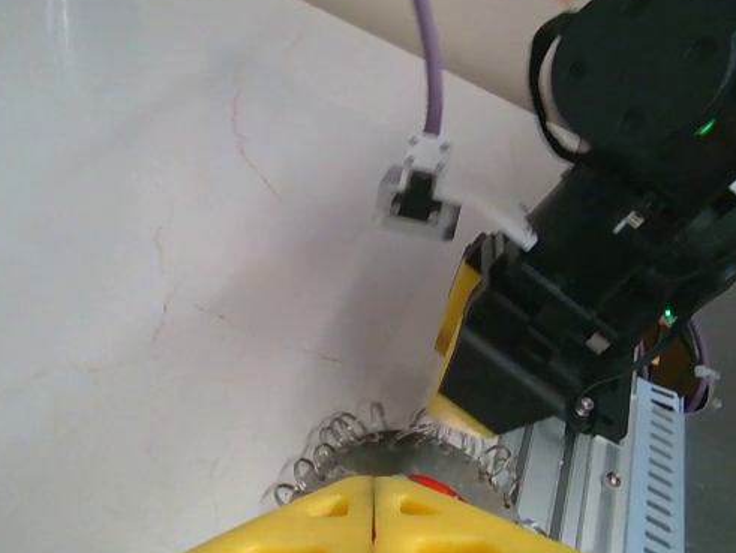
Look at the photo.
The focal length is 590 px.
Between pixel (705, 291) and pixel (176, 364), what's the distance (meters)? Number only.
0.322

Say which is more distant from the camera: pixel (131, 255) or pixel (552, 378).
pixel (131, 255)

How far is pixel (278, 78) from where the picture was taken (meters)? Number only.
0.568

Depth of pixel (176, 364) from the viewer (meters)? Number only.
0.343

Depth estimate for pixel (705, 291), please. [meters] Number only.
0.358

